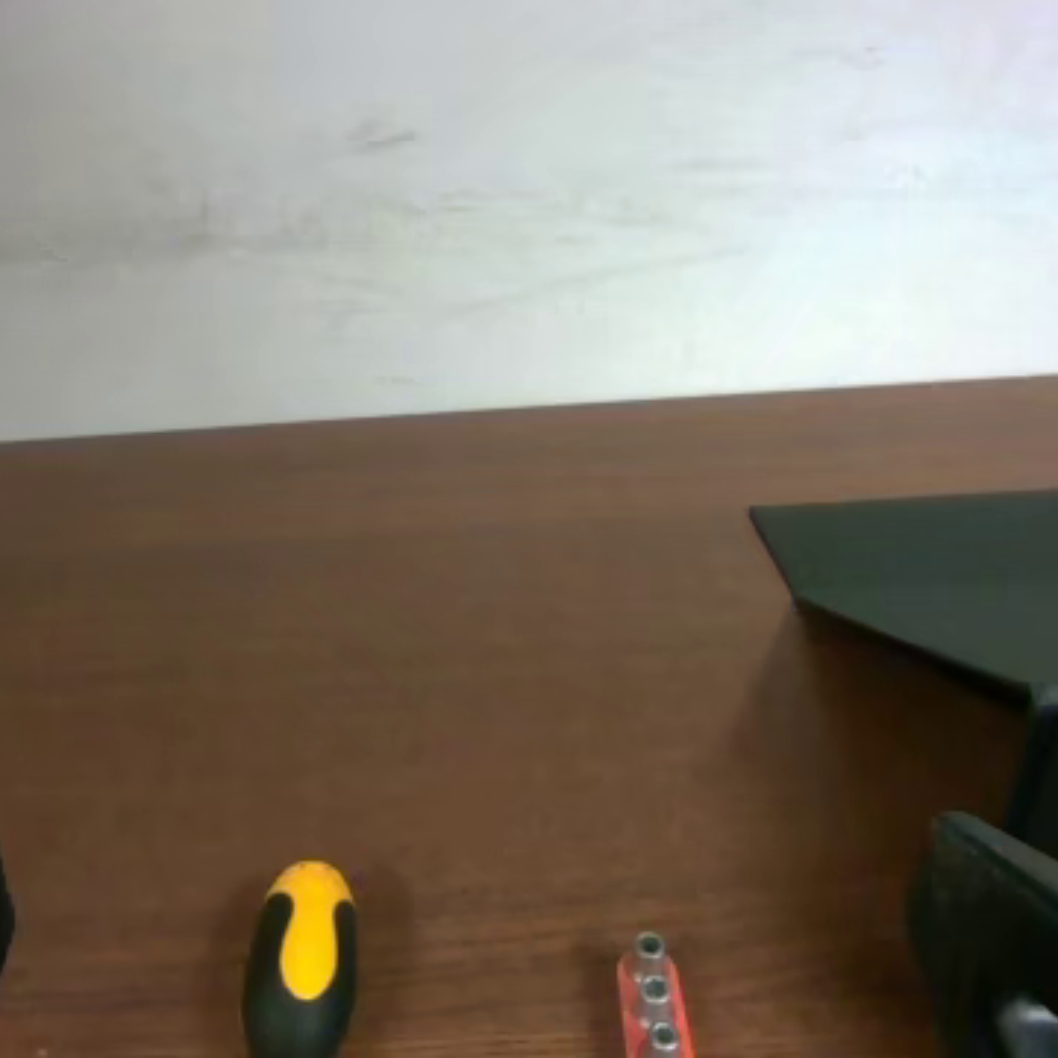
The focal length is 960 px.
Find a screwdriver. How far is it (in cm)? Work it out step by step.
Location: (301, 968)
Endpoints: (251, 959), (354, 959)
Size in the image = 354 - 251 = 103 px
Physical size ≈ 2.7 cm
Distance = focal length × physical size / size in the image = 960 × 2.7 / 103 = 25.2 cm
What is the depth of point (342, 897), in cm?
26.7
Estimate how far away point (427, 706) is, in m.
0.375
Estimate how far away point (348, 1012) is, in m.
0.247
